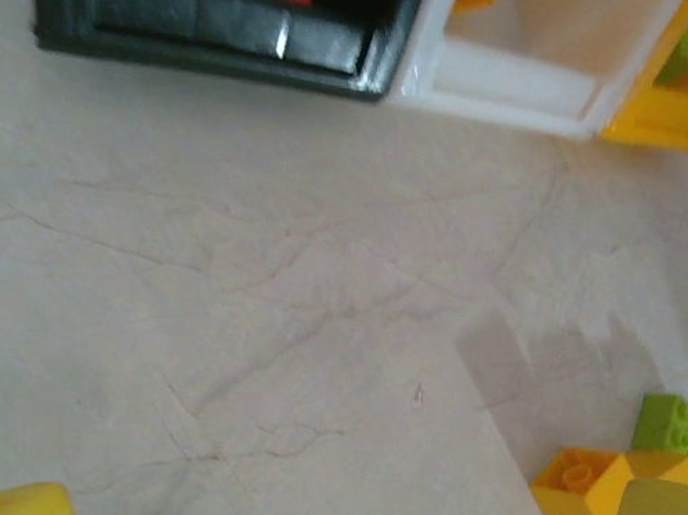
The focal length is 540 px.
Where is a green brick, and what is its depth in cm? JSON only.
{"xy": [672, 424], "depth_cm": 27.9}
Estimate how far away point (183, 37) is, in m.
0.17
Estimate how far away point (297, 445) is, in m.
0.21
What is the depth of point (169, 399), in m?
0.19
